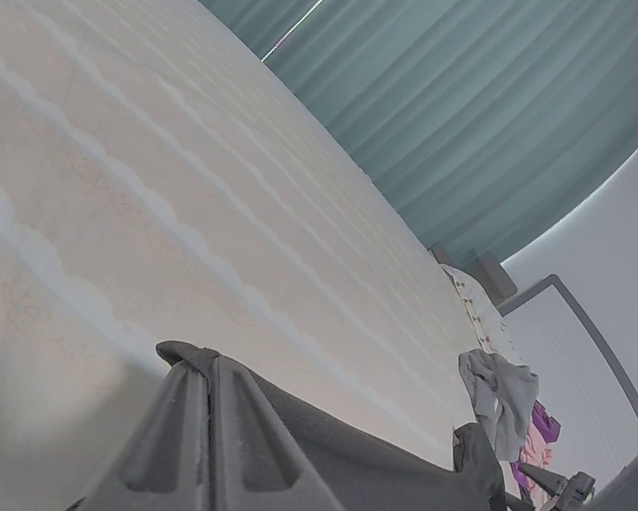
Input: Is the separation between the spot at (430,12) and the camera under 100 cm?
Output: no
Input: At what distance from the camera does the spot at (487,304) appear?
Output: 137 cm
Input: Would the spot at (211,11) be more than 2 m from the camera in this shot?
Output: no
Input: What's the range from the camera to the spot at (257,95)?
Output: 57 cm
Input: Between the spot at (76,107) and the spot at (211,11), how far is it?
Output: 144 cm
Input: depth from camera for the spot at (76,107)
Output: 15 cm
